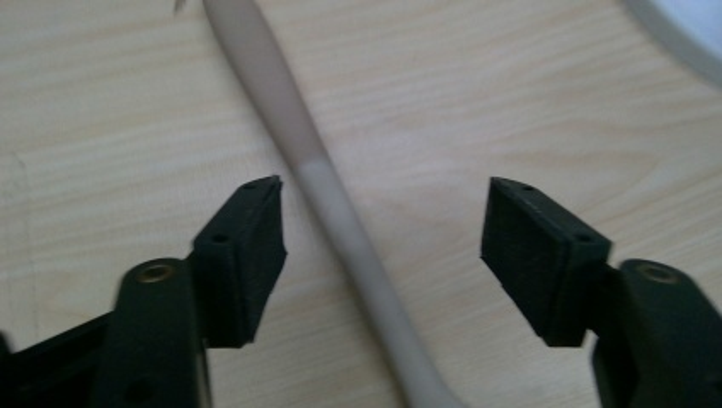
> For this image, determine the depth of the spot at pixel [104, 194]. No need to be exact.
0.16 m
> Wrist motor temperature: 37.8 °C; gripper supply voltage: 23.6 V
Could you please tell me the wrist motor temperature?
The wrist motor temperature is 37.8 °C.
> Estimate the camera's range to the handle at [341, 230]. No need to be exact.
0.13 m
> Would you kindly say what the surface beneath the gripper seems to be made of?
It seems to be made of light-coloured wood, or something with a wood-grain finish.
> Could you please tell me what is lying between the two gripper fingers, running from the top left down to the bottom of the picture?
It is a long, slender, greyish-brown object that looks like a handle or the stem of a utensil.
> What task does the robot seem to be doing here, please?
Possibly reaching to grasp a long, thin object
